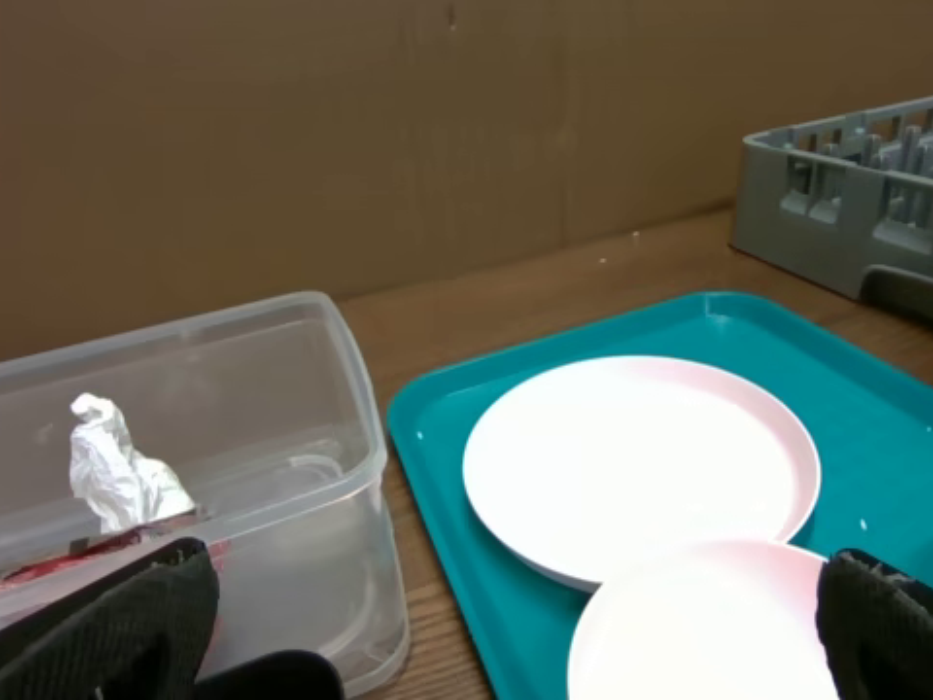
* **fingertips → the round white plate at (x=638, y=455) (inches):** 10.8
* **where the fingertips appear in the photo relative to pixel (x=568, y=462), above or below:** below
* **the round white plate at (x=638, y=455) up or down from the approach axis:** down
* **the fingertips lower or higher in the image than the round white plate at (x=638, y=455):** lower
